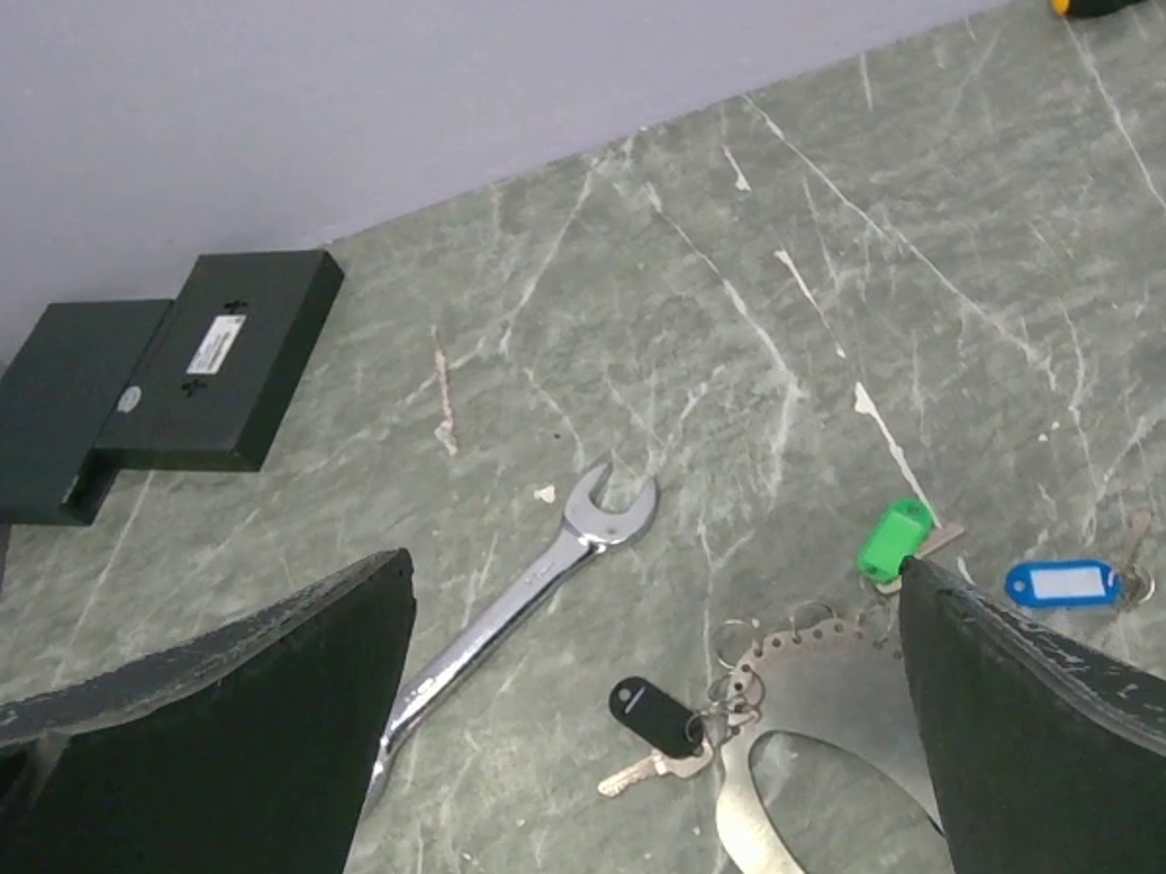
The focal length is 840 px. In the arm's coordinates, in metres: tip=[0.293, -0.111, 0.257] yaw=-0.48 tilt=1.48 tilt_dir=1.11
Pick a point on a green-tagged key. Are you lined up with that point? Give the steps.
Green-tagged key: at (898, 535)
Going straight down, the gripper lands at: (760, 832)
Error right in the image ≈ 0.072 m
Error up in the image ≈ 0.132 m
Image right, in the arm's axes = (cos(yaw), sin(yaw)) = (cos(-0.48), sin(-0.48)) = (0.887, -0.462)
Image up, in the arm's axes = (-sin(yaw), cos(yaw)) = (0.462, 0.887)
Move = error right · image right + error up · image up = 0.072 · (0.887, -0.462) + 0.132 · (0.462, 0.887) = (0.125, 0.084) m
Goal = tip + move = (0.293, -0.111) + (0.125, 0.084) = (0.418, -0.027) m
Distance to move = √(0.125² + 0.084²) = 0.151 m
Lined up (within 0.02 m)? 0.151 ≥ 0.02, so no
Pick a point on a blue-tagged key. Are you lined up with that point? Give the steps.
Blue-tagged key: at (1048, 583)
Going straight down, the gripper lands at: (760, 832)
Error right in the image ≈ 0.135 m
Error up in the image ≈ 0.102 m
Image right, in the arm's axes = (cos(yaw), sin(yaw)) = (cos(-0.48), sin(-0.48)) = (0.887, -0.462)
Image up, in the arm's axes = (-sin(yaw), cos(yaw)) = (0.462, 0.887)
Move = error right · image right + error up · image up = 0.135 · (0.887, -0.462) + 0.102 · (0.462, 0.887) = (0.167, 0.028) m
Goal = tip + move = (0.293, -0.111) + (0.167, 0.028) = (0.460, -0.083) m
Distance to move = √(0.167² + 0.028²) = 0.169 m
Lined up (within 0.02 m)? 0.169 ≥ 0.02, so no
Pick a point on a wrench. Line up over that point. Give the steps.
Wrench: at (595, 529)
Going straight down, the gripper lands at: (760, 832)
Error right in the image ≈ -0.078 m
Error up in the image ≈ 0.145 m
Image right, in the arm's axes = (cos(yaw), sin(yaw)) = (cos(-0.48), sin(-0.48)) = (0.887, -0.462)
Image up, in the arm's axes = (-sin(yaw), cos(yaw)) = (0.462, 0.887)
Move = error right · image right + error up · image up = -0.078 · (0.887, -0.462) + 0.145 · (0.462, 0.887) = (-0.002, 0.165) m
Goal = tip + move = (0.293, -0.111) + (-0.002, 0.165) = (0.291, 0.054) m
Distance to move = √((-0.002)² + 0.165²) = 0.165 m
Already lined up (within 0.02 m)? 0.165 ≥ 0.02, so no
